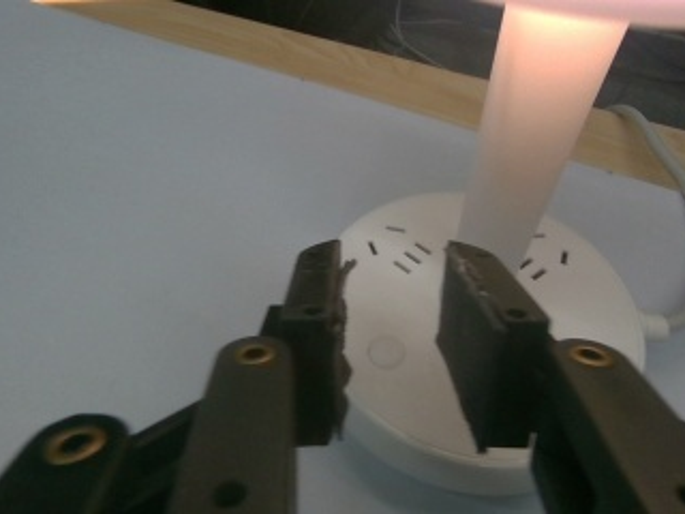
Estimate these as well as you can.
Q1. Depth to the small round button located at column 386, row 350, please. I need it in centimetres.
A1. 15.5 cm

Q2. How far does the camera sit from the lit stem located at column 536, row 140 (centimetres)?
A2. 10.4 cm

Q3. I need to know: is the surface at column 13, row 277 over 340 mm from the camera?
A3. no

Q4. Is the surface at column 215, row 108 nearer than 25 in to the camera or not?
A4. yes

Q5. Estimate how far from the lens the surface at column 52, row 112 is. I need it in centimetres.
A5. 29.8 cm

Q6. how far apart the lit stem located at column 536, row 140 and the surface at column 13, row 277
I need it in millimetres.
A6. 225 mm

